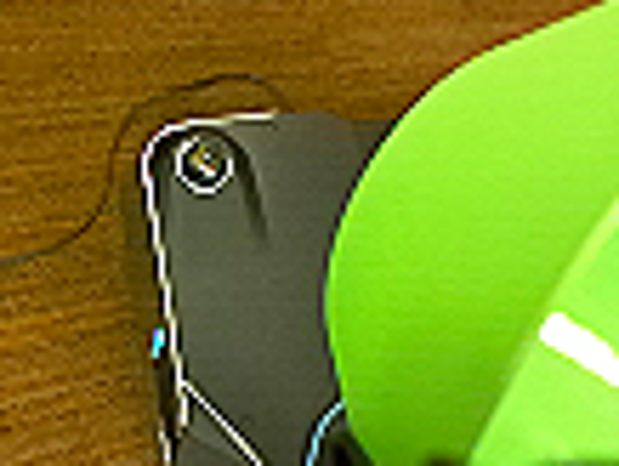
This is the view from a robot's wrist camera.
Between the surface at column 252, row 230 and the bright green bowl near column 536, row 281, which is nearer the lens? The bright green bowl near column 536, row 281
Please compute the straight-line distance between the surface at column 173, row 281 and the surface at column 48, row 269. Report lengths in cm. 31.0 cm
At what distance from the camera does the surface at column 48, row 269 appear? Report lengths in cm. 66.4 cm
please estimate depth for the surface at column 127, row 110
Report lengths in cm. 75.2 cm
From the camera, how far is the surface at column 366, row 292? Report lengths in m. 0.137 m
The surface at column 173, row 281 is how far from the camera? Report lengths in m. 0.452 m
